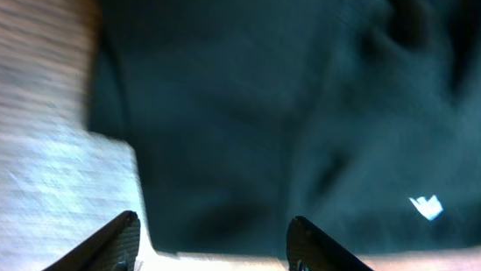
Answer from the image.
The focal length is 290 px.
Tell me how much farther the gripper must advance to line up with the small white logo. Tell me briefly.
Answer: Roughly 3.2 inches.
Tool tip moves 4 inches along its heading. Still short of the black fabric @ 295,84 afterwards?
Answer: No
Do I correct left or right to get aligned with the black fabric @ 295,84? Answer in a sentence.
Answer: That's right.
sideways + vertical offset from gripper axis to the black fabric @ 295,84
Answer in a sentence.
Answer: Shift 1.4 inches right and 1.4 inches up.
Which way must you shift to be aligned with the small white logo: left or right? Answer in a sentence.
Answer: That's right.
